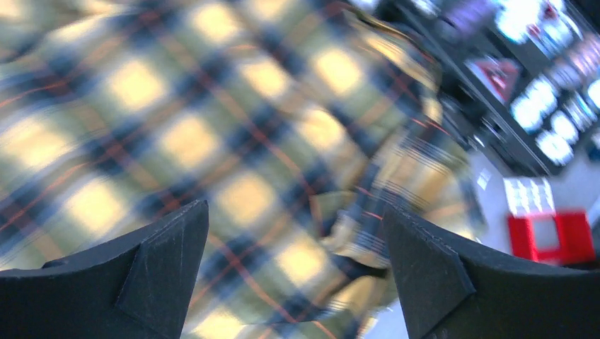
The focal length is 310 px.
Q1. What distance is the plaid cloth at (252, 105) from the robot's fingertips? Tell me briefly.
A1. The plaid cloth at (252, 105) is located 26.6 centimeters from the end effector's fingertips.

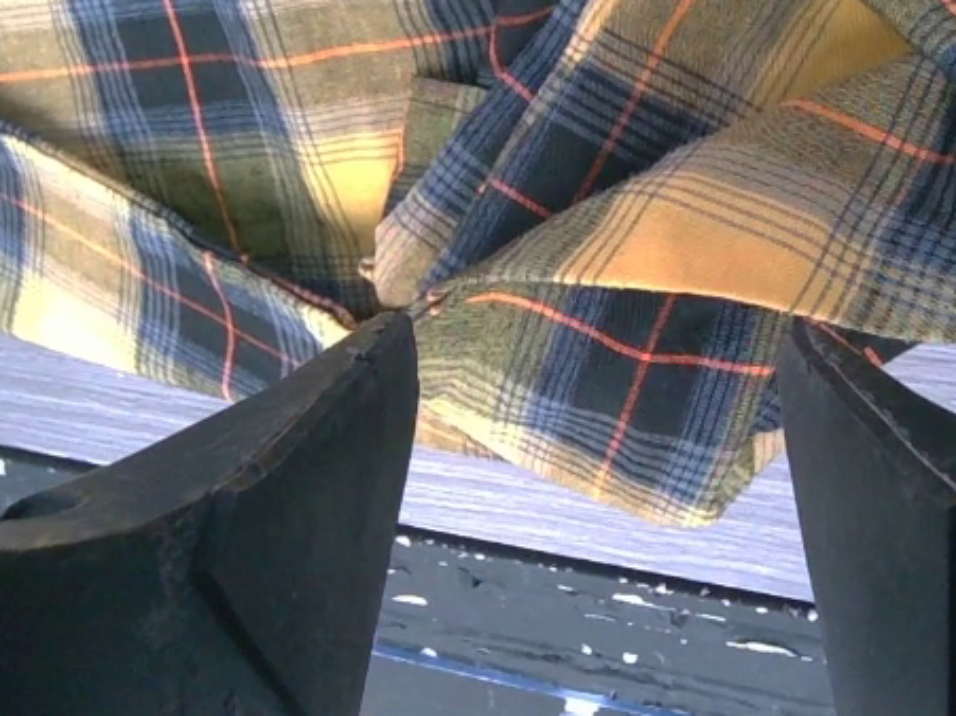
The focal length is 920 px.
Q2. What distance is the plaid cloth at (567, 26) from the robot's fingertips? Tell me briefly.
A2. The plaid cloth at (567, 26) is located 10.9 centimeters from the end effector's fingertips.

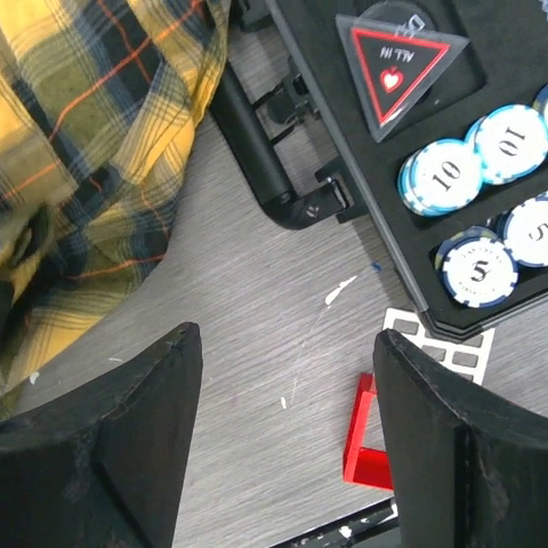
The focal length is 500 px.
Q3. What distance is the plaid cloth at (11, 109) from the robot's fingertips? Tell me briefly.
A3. The plaid cloth at (11, 109) is located 26.9 centimeters from the end effector's fingertips.

